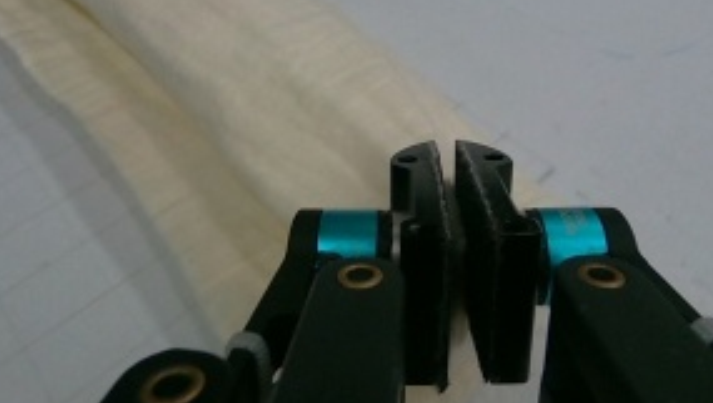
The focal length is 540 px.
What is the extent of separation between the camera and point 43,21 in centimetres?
22.5

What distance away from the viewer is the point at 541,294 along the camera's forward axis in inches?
3.21

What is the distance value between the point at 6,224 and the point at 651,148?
0.203 m

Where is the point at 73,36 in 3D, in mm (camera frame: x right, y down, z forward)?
(-112, -66, 218)

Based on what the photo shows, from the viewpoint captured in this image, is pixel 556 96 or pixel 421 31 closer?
pixel 556 96

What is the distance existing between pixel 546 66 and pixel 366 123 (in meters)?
0.091

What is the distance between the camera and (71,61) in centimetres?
20.9

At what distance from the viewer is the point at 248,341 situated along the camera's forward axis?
2.70 inches

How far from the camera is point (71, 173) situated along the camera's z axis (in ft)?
0.587

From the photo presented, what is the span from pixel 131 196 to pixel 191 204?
20 millimetres

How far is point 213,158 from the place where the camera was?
0.580 ft

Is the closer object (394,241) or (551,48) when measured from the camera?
(394,241)

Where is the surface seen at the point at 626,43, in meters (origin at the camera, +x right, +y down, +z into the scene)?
(0.106, -0.062, 0.202)

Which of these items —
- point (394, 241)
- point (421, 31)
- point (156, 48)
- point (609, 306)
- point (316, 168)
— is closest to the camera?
point (609, 306)

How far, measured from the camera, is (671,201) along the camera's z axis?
0.522 ft

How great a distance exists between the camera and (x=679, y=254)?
14.8cm

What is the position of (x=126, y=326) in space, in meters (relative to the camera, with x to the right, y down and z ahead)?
(-0.060, 0.032, 0.147)

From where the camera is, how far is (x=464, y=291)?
95mm

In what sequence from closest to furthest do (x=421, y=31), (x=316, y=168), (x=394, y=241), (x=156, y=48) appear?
(x=394, y=241)
(x=316, y=168)
(x=156, y=48)
(x=421, y=31)

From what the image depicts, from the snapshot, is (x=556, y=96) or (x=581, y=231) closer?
(x=581, y=231)

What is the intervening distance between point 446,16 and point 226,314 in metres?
0.148

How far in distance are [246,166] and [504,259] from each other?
9.9 cm

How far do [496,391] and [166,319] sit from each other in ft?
0.283
